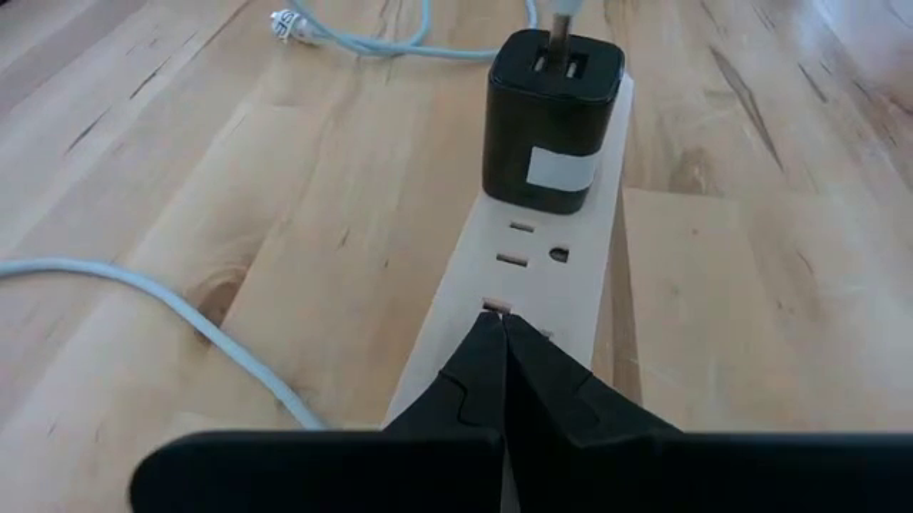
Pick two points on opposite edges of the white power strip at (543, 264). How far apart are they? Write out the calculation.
Actual size ≈ 4.9 cm
Edges: (463, 231), (601, 289)
Apparent size = √((601 - 463)² + (289 - 231)²) = 150 px
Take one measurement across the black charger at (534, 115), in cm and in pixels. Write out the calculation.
Actual size ≈ 3.6 cm
Edges: (487, 104), (603, 133)
Apparent size = √((603 - 487)² + (133 - 104)²) = 120 px
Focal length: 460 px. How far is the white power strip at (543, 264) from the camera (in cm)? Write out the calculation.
Depth = focal length · actual size / apparent size = 460 · 4.9 / 150 = 15.0 cm
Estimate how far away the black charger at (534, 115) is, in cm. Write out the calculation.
Depth = focal length · actual size / apparent size = 460 · 3.6 / 120 = 13.8 cm
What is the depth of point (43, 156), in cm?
21.6
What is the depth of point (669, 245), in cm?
18.7
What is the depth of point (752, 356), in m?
0.160
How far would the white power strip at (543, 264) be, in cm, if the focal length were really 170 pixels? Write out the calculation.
Depth = focal length · actual size / apparent size = 170 · 4.9 / 150 = 5.6 cm
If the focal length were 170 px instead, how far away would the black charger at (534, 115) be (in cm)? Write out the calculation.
Depth = focal length · actual size / apparent size = 170 · 3.6 / 120 = 5.1 cm
